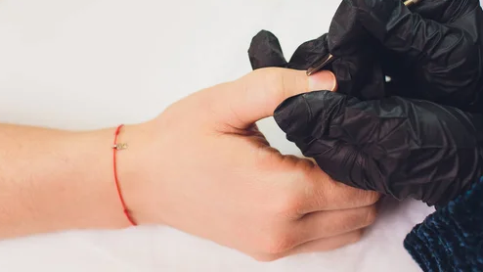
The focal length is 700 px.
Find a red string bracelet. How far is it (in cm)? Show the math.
Location: (116, 182)
Opposite edges: (116, 127), (132, 225)
Apparent span = √((132 − 116)² + (225 − 127)²) = 99 px
Physical span ≈ 6.3 cm
Distance from the camera = focal length × physical span / apparent span = 700 × 6.3 / 99 = 44.5 cm
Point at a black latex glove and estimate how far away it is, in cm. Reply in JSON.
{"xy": [384, 135], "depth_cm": 37.5}
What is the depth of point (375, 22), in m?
0.374
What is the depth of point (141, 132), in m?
0.445
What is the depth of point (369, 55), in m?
0.390
